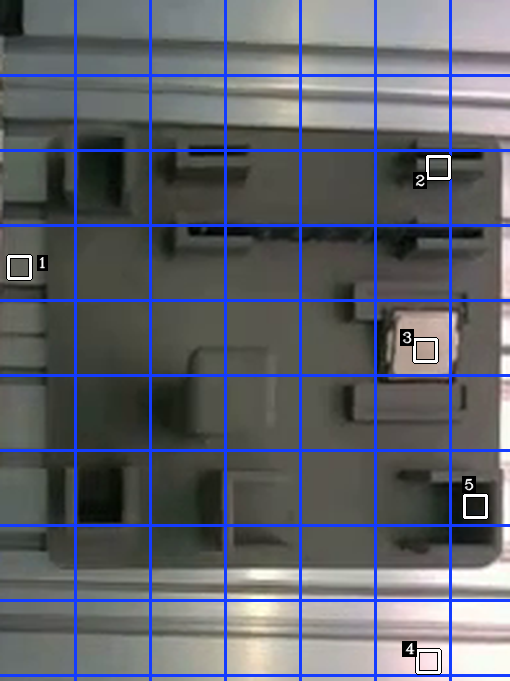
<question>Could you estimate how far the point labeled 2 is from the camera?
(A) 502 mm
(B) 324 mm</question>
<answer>(A) 502 mm</answer>
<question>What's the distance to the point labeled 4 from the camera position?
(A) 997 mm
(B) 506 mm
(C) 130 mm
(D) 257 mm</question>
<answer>(B) 506 mm</answer>
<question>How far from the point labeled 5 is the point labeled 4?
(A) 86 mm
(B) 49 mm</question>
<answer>(A) 86 mm</answer>
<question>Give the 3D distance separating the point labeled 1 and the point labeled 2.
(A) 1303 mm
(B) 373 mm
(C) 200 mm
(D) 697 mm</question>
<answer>(C) 200 mm</answer>
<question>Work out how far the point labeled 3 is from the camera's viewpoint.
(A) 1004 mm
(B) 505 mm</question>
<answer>(B) 505 mm</answer>
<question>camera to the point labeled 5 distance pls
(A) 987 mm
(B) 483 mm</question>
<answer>(B) 483 mm</answer>
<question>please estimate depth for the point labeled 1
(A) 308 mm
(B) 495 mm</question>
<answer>(B) 495 mm</answer>
